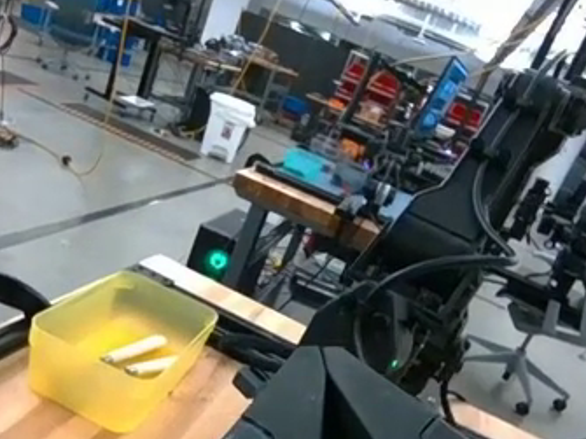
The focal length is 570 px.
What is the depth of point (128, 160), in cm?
461.4
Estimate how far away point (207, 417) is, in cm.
57.7
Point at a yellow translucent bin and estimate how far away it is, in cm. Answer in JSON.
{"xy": [123, 308], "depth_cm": 67.2}
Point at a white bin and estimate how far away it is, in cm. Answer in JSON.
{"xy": [231, 121], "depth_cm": 531.9}
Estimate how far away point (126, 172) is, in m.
4.33
